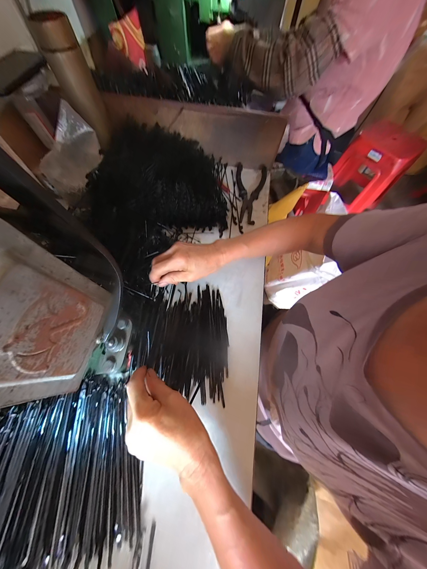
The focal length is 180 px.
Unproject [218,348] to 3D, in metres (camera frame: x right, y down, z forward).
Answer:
(0.009, 0.110, 0.309)

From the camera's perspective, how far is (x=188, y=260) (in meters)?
0.258

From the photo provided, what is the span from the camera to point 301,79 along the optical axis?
1.550ft

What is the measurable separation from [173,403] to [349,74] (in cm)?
91.5

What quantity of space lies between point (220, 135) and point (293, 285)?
0.716 metres

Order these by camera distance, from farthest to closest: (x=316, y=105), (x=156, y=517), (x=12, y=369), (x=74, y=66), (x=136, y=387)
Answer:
(x=316, y=105) > (x=74, y=66) > (x=156, y=517) > (x=136, y=387) > (x=12, y=369)

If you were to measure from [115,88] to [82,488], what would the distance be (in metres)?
0.856

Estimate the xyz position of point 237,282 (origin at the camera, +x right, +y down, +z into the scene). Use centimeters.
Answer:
(4.8, -0.5, 35.3)

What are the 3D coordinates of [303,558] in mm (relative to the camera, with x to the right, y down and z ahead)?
(181, 553, 361)

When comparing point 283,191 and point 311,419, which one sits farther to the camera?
point 283,191

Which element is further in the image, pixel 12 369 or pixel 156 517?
pixel 156 517

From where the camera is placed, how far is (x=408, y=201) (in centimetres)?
139.1

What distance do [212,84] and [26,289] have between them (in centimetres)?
84.0

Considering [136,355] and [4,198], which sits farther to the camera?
[4,198]

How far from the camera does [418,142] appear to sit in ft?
2.880

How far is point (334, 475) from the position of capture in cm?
17.3

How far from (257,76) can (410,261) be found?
0.650m

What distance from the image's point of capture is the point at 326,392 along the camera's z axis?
19.9 centimetres

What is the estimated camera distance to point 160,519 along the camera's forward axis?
232 mm

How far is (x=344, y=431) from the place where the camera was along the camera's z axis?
0.554ft

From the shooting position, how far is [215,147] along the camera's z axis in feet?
1.452

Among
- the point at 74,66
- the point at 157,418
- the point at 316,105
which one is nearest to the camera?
the point at 157,418

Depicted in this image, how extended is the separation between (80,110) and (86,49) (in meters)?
0.349
